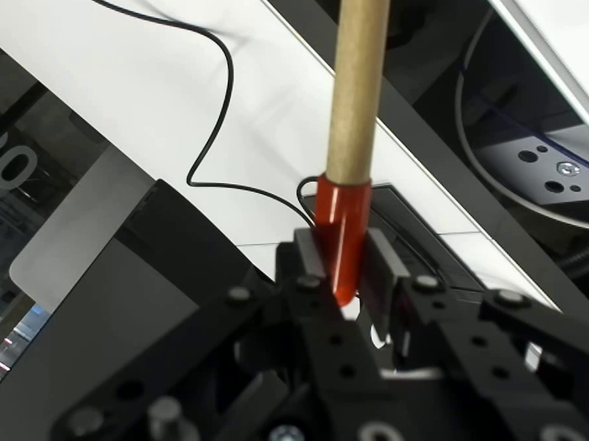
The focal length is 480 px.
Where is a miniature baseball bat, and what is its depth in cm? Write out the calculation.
Location: (357, 80)
Edges: (329, 133), (373, 139)
Size in pixels = sqrt((373 - 329)**2 + (139 - 133)**2) = 44 px
Real size ~ 1.4 cm
Distance = focal length * real size / size in pixels = 480 * 1.4 / 44 = 15.3 cm
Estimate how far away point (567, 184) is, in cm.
52.2
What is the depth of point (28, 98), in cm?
222.2
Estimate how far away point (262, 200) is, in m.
0.82
